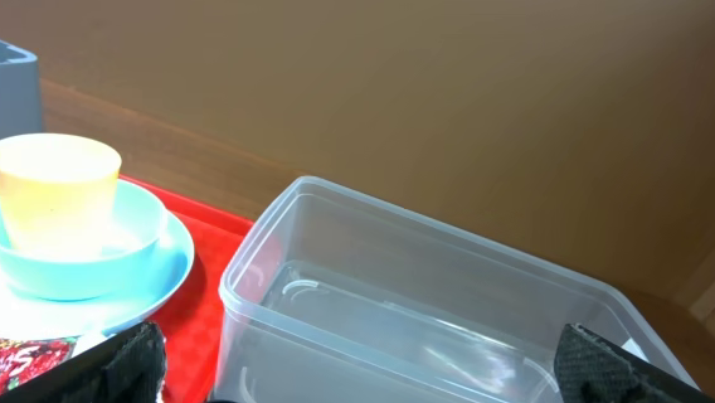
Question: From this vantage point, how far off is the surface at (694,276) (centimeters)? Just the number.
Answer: 62.9

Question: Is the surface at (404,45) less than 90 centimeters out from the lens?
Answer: Yes.

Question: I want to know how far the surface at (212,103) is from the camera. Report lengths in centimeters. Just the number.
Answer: 60.7

